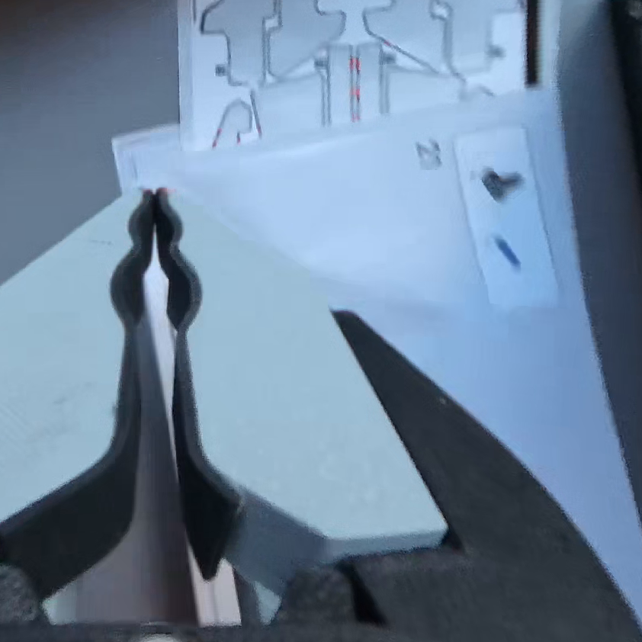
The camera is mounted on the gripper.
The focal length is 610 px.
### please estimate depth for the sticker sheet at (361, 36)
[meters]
0.190 m

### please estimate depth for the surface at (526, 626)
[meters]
0.068 m

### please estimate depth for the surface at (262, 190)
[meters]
0.193 m

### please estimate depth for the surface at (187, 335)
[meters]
0.094 m

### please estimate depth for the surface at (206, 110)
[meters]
0.188 m

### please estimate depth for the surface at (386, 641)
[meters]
0.059 m

